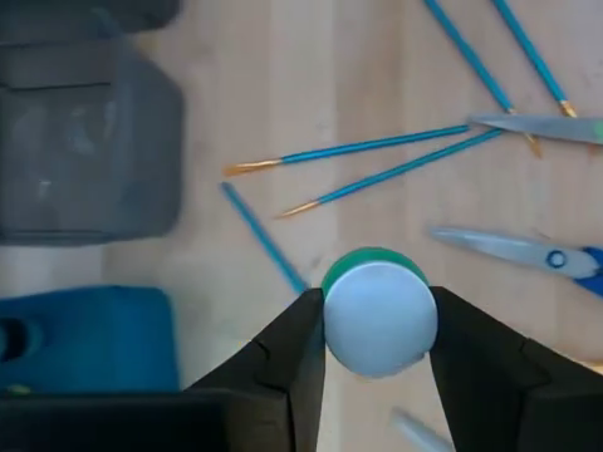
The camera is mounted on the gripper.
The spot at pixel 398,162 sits 27.1 cm from the camera.
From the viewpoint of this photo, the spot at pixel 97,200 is 33.2 cm away.
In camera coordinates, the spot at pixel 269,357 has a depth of 6.8 cm.
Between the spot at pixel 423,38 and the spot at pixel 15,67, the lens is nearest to the spot at pixel 423,38.
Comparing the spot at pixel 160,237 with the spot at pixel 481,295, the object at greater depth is the spot at pixel 160,237.
